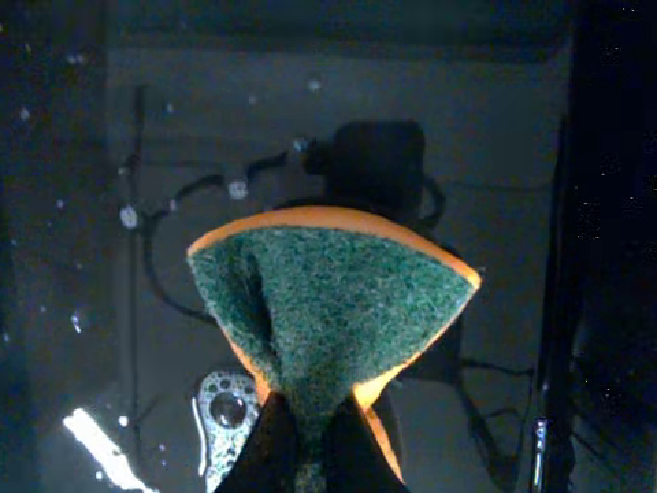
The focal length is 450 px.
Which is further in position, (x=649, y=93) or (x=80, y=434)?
(x=80, y=434)

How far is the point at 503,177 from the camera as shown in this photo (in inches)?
4.41

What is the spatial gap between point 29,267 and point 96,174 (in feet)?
0.118

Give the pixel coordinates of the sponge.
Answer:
(336, 315)

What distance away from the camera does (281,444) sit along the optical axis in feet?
0.217

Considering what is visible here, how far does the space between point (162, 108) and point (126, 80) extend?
0.012 m

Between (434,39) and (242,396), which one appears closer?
(434,39)

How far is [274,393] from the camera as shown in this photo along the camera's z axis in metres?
0.084

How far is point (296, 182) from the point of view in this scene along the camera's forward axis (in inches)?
4.58

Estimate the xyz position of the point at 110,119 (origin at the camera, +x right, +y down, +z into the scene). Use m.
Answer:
(-0.059, -0.034, 0.118)

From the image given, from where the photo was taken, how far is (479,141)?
111 mm

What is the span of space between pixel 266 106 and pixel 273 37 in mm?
17

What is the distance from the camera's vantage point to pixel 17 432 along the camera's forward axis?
138mm

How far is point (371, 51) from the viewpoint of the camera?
11.1 centimetres

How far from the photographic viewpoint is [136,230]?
0.123 meters

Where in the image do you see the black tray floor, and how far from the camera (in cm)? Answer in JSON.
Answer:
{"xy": [56, 274], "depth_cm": 12.7}

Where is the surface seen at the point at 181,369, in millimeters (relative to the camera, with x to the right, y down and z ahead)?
(-43, 36, 130)

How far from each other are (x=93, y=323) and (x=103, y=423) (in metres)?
0.033
